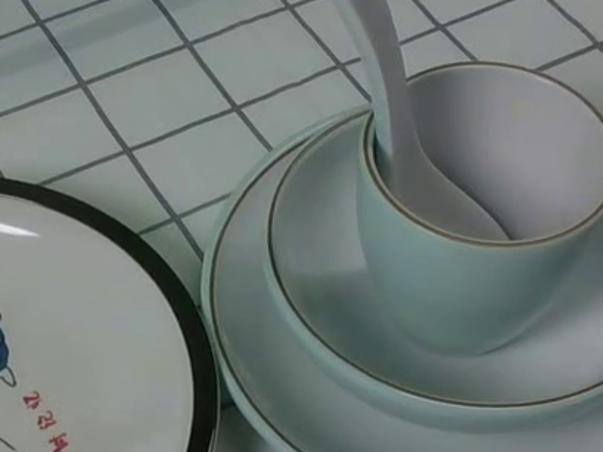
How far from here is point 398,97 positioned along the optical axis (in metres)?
0.386

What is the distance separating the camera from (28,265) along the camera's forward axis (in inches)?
17.59

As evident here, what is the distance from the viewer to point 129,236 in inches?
17.42

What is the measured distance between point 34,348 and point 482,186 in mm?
154

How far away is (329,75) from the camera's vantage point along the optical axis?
1.747ft

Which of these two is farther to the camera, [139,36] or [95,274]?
[139,36]

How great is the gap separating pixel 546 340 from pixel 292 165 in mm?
100

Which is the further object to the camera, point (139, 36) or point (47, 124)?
point (139, 36)

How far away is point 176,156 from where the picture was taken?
1.636 ft

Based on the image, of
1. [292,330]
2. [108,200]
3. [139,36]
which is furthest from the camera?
[139,36]

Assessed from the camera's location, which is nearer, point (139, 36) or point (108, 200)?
point (108, 200)

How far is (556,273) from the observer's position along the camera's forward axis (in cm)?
38.3

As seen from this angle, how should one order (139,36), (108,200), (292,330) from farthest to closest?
(139,36) → (108,200) → (292,330)

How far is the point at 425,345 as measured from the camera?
16.77 inches

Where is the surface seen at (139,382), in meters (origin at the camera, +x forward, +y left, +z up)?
(0.417, 0.051, -0.050)

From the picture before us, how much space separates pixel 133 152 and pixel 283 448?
0.498 ft

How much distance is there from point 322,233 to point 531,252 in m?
0.095

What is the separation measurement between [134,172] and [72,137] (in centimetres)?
3.0

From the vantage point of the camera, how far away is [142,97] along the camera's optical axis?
51.8cm

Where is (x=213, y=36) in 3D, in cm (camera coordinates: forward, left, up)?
(54.2, 3.6, 7.7)

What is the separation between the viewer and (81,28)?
542 mm

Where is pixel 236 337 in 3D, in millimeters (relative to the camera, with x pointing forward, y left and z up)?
(424, 21, -36)

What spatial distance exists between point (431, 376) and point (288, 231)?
64 millimetres
